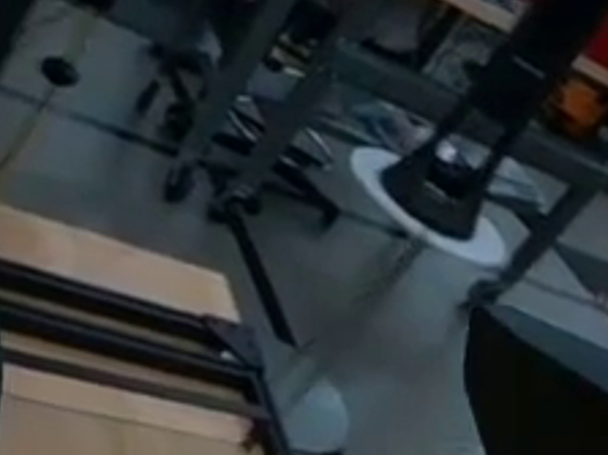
(1) Quick one: how much further out is pixel (593,317) than pixel (552,134)? [m]
Solution: 0.65 m more distance.
(2) Quick one: how much further out is pixel (350,213) than pixel (238,352)? [m]
Solution: 2.52 m more distance.
(3) Quick one: how much further out is pixel (418,303) than pixel (244,328)? [m]
Solution: 2.23 m more distance.
(4) Report the depth value at pixel (17,175). [m]
Solution: It's roughly 2.36 m from the lens.
